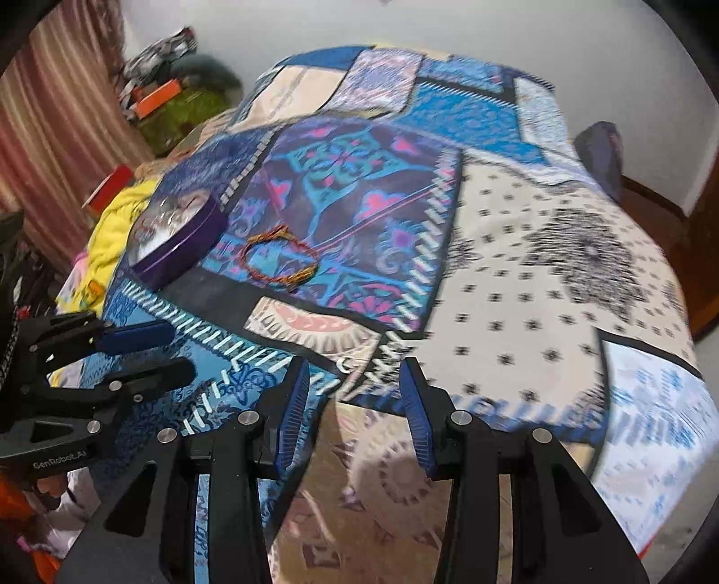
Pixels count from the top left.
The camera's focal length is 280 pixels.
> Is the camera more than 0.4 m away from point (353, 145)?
No.
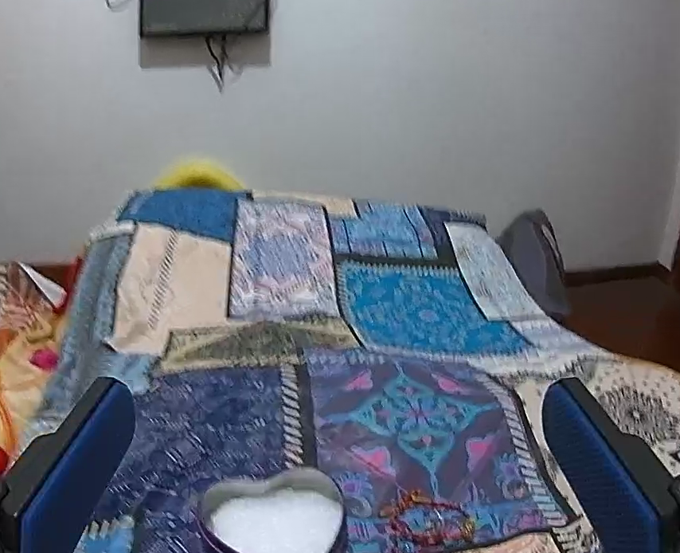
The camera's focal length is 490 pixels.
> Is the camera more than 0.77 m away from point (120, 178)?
Yes.
